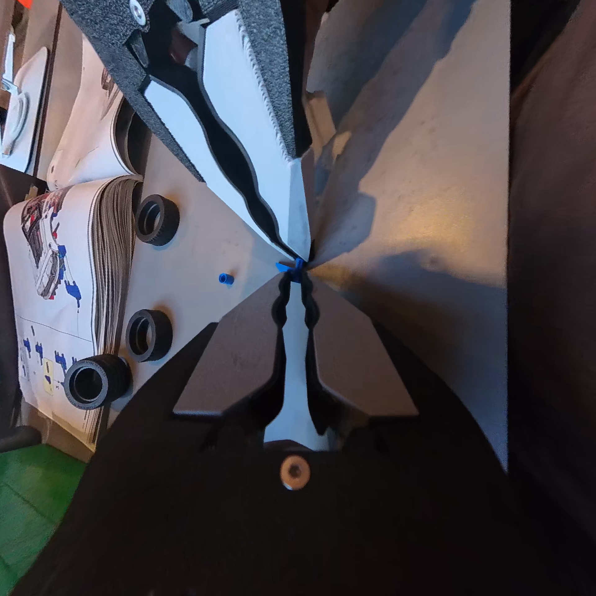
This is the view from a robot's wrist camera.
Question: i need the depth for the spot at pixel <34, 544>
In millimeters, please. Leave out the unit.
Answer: 144

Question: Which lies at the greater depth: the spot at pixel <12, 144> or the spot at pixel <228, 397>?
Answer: spot at pixel <12, 144>

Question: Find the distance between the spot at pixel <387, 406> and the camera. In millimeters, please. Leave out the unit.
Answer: 66

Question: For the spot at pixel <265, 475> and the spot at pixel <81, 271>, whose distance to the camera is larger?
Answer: spot at pixel <81, 271>

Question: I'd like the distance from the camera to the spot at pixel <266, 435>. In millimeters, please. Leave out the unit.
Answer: 156

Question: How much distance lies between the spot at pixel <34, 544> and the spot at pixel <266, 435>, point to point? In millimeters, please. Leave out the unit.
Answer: 144

